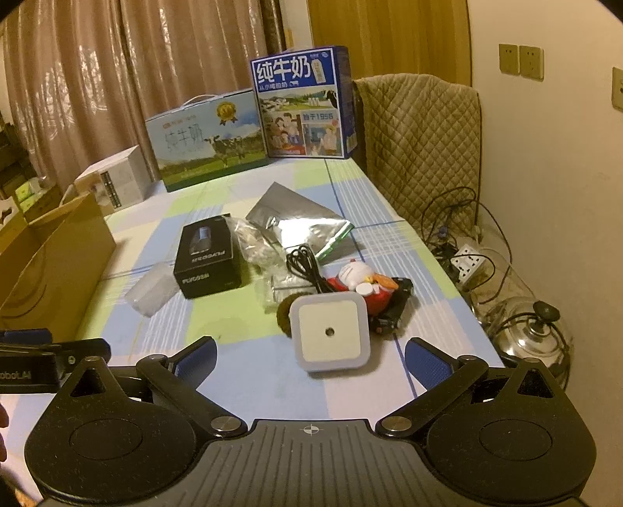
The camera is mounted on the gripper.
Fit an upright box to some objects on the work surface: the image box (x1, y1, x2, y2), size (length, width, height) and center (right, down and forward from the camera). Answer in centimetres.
- white square box: [289, 291, 370, 372], [6.3, 4.6, 5.7], [1.7, 7.3, 24.2] cm

